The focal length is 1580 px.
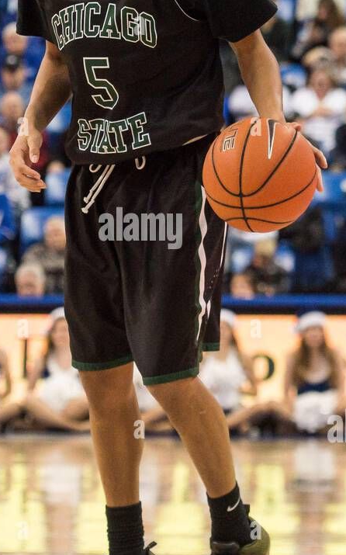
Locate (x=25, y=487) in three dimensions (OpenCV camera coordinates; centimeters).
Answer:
(-73, 103, 776)

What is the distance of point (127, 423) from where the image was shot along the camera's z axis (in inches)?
176

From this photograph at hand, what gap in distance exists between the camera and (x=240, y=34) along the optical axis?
426cm

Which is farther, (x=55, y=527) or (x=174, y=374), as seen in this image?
(x=55, y=527)

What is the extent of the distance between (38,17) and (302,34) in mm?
8032

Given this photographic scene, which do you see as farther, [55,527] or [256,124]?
[55,527]

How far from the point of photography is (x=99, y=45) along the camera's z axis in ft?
13.9

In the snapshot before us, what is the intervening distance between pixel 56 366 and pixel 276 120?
623cm

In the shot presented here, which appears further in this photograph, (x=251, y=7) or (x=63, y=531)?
(x=63, y=531)

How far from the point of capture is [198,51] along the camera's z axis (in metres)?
4.33

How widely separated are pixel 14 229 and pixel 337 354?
2516 mm

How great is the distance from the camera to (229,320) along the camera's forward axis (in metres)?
10.2

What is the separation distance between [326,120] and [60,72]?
6780 millimetres

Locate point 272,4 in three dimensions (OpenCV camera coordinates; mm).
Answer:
(270, -739, 4266)

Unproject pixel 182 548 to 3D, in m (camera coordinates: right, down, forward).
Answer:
(0.04, 1.02, 5.94)

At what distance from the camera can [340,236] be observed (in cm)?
1056

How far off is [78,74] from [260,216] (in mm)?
647

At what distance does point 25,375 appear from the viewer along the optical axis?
10370mm

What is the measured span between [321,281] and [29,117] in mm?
6119

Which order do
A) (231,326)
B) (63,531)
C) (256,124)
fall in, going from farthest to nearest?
(231,326)
(63,531)
(256,124)

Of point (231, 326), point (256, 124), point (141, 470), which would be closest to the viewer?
point (256, 124)

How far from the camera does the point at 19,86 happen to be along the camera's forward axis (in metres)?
11.9

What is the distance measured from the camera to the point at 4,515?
6.84 metres
